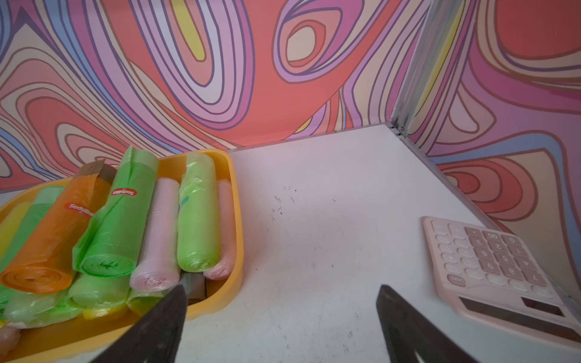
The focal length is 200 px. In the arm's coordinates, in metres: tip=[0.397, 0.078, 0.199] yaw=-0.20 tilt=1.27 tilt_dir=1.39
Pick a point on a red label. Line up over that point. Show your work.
Red label: at (124, 191)
Where the gripper would land: (290, 361)
Error right in the picture ≈ -0.184 m
Error up in the picture ≈ 0.126 m
Picture right, in the arm's axes = (cos(yaw), sin(yaw)) = (cos(-0.20), sin(-0.20)) = (0.980, -0.199)
Picture up, in the arm's axes = (-sin(yaw), cos(yaw)) = (0.199, 0.980)
Move = error right · picture right + error up · picture up = -0.184 · (0.980, -0.199) + 0.126 · (0.199, 0.980) = (-0.155, 0.160) m
Goal = tip + move = (0.397, 0.078) + (-0.155, 0.160) = (0.242, 0.238) m
Distance to move = √((-0.155)² + 0.160²) = 0.223 m
Lined up already (within 0.02 m)? 0.223 ≥ 0.02, so no
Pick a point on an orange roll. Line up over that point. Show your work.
Orange roll: at (39, 271)
Where the gripper would land: (290, 361)
Error right in the picture ≈ -0.220 m
Error up in the picture ≈ 0.043 m
Picture right, in the arm's axes = (cos(yaw), sin(yaw)) = (cos(-0.20), sin(-0.20)) = (0.980, -0.199)
Picture up, in the arm's axes = (-sin(yaw), cos(yaw)) = (0.199, 0.980)
Move = error right · picture right + error up · picture up = -0.220 · (0.980, -0.199) + 0.043 · (0.199, 0.980) = (-0.207, 0.086) m
Goal = tip + move = (0.397, 0.078) + (-0.207, 0.086) = (0.190, 0.164) m
Distance to move = √((-0.207)² + 0.086²) = 0.224 m
Lined up already (within 0.02 m)? 0.224 ≥ 0.02, so no
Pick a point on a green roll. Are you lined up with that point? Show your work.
Green roll: at (106, 251)
Where the gripper would land: (290, 361)
Error right in the picture ≈ -0.172 m
Error up in the picture ≈ 0.062 m
Picture right, in the arm's axes = (cos(yaw), sin(yaw)) = (cos(-0.20), sin(-0.20)) = (0.980, -0.199)
Picture up, in the arm's axes = (-sin(yaw), cos(yaw)) = (0.199, 0.980)
Move = error right · picture right + error up · picture up = -0.172 · (0.980, -0.199) + 0.062 · (0.199, 0.980) = (-0.156, 0.095) m
Goal = tip + move = (0.397, 0.078) + (-0.156, 0.095) = (0.241, 0.173) m
Distance to move = √((-0.156)² + 0.095²) = 0.183 m
Lined up (within 0.02 m)? 0.183 ≥ 0.02, so no
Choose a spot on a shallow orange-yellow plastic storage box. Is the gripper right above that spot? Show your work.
Shallow orange-yellow plastic storage box: at (87, 330)
Where the gripper would land: (290, 361)
Error right in the picture ≈ -0.255 m
Error up in the picture ≈ 0.028 m
Picture right, in the arm's axes = (cos(yaw), sin(yaw)) = (cos(-0.20), sin(-0.20)) = (0.980, -0.199)
Picture up, in the arm's axes = (-sin(yaw), cos(yaw)) = (0.199, 0.980)
Move = error right · picture right + error up · picture up = -0.255 · (0.980, -0.199) + 0.028 · (0.199, 0.980) = (-0.244, 0.078) m
Goal = tip + move = (0.397, 0.078) + (-0.244, 0.078) = (0.153, 0.156) m
Distance to move = √((-0.244)² + 0.078²) = 0.256 m
Lined up (within 0.02 m)? 0.256 ≥ 0.02, so no
